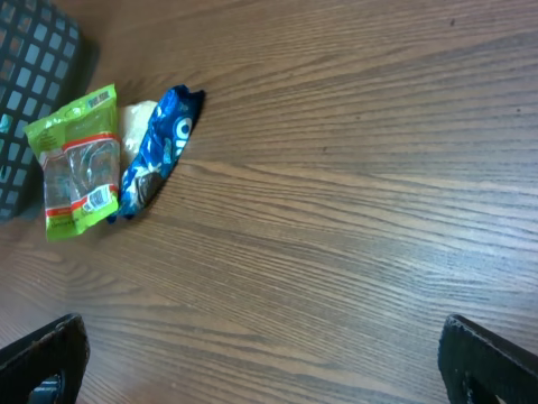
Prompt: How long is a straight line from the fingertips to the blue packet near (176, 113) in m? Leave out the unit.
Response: 0.370

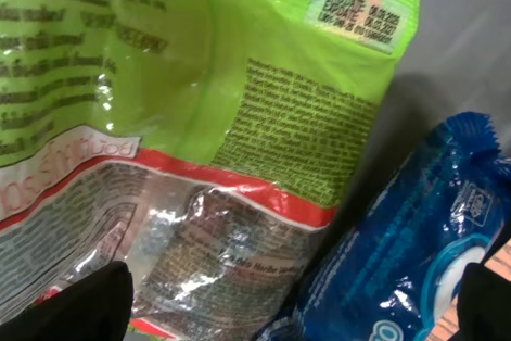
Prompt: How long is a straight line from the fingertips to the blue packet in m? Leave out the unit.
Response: 0.039

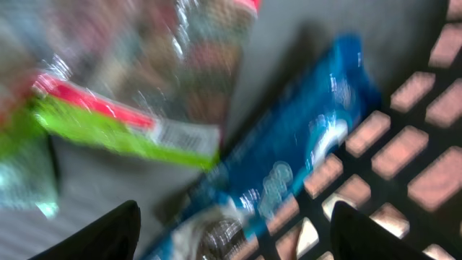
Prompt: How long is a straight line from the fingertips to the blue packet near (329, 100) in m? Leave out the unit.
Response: 0.071

